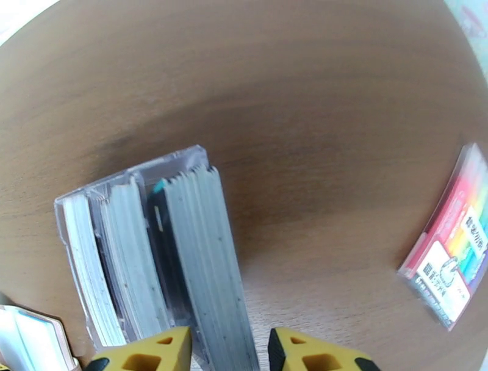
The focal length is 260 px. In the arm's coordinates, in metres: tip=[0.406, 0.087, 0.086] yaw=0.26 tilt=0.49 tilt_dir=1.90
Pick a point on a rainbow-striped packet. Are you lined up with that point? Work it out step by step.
Rainbow-striped packet: at (444, 267)
Where the gripper would land: (246, 330)
Error right in the image: about 0.158 m
Error up in the image: about -0.004 m
Image right, in the arm's axes = (cos(yaw), sin(yaw)) = (cos(0.26), sin(0.26)) = (0.966, 0.257)
Image up, in the arm's axes = (-sin(yaw), cos(yaw)) = (-0.257, 0.966)
Move = error right * image right + error up * image up = 0.158 * (0.966, 0.257) + (-0.004) * (-0.257, 0.966) = (0.154, 0.037) m
Target = tip + move = (0.406, 0.087) + (0.154, 0.037) = (0.560, 0.124) m
Length of the move = sqrt(0.154^2 + 0.037^2) = 0.158 m
Lined up (within 0.02 m)? 0.158 >= 0.02, so no
